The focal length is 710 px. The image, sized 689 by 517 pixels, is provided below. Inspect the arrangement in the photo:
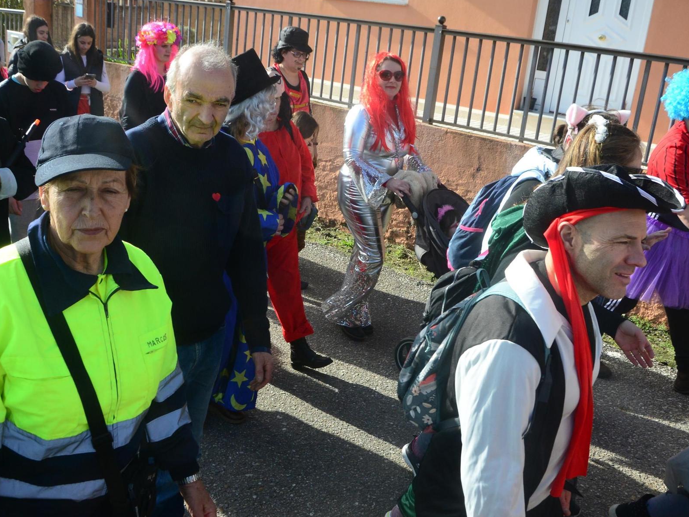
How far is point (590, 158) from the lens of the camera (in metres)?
3.07

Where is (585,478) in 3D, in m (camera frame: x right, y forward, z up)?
(1.28, 3.78, -1.17)

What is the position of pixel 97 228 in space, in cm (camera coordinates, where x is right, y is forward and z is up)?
(-66, 187, 8)

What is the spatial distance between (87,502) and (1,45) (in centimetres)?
1251

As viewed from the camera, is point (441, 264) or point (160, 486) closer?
point (160, 486)

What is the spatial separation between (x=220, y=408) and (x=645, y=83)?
165 inches

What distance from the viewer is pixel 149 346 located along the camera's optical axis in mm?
1910

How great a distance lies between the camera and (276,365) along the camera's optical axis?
15.6ft

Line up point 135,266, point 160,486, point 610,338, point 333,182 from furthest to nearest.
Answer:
1. point 333,182
2. point 610,338
3. point 160,486
4. point 135,266

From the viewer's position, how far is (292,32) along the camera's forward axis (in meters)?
6.01

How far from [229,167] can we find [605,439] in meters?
2.80

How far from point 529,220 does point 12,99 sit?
4.56 meters

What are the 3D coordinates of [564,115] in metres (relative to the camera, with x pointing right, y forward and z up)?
(2.77, 8.90, 1.80)

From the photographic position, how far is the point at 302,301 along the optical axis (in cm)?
548

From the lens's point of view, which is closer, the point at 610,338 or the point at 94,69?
the point at 610,338

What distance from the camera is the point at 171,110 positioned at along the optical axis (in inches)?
110

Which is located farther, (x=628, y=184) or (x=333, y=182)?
(x=333, y=182)

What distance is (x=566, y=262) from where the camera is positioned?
2.02m

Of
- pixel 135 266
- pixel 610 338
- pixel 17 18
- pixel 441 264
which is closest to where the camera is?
pixel 135 266

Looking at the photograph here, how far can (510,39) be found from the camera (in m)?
6.53

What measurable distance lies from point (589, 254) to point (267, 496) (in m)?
2.13

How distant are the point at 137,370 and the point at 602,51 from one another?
215 inches

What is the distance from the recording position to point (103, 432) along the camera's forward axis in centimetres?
180
